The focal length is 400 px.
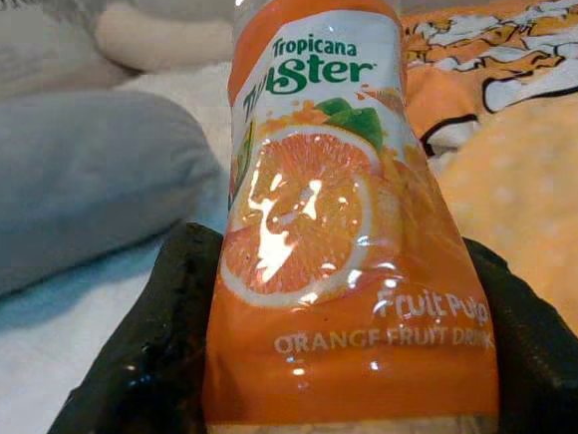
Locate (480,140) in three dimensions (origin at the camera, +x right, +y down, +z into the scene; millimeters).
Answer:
(131, -52, 267)

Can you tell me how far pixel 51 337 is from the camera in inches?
12.02

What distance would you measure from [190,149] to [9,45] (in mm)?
864

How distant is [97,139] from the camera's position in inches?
12.87

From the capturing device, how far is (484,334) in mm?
61

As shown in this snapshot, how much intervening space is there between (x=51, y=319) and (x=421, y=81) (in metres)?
0.379

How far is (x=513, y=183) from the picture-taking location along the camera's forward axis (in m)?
0.227

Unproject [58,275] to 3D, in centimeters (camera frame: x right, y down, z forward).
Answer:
(-21.3, 5.4, 37.1)

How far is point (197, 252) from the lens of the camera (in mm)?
78

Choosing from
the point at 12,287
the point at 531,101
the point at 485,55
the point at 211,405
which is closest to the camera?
the point at 211,405

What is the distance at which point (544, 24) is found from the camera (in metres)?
0.656

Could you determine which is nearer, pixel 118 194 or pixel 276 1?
pixel 276 1

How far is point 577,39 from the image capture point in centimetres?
55.4

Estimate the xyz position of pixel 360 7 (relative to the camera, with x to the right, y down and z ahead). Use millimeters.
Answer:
(18, -52, 98)

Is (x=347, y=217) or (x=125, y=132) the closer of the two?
(x=347, y=217)

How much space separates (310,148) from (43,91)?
1093 millimetres

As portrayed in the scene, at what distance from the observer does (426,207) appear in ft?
0.234

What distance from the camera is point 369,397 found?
0.181 feet

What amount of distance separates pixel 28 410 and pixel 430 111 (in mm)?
365

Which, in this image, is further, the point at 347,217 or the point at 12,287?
the point at 12,287

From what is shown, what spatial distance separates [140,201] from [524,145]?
0.910 feet

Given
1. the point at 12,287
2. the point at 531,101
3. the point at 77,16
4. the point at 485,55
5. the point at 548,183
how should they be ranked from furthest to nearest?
the point at 77,16
the point at 485,55
the point at 12,287
the point at 531,101
the point at 548,183

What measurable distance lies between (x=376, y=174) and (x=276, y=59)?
0.039 m
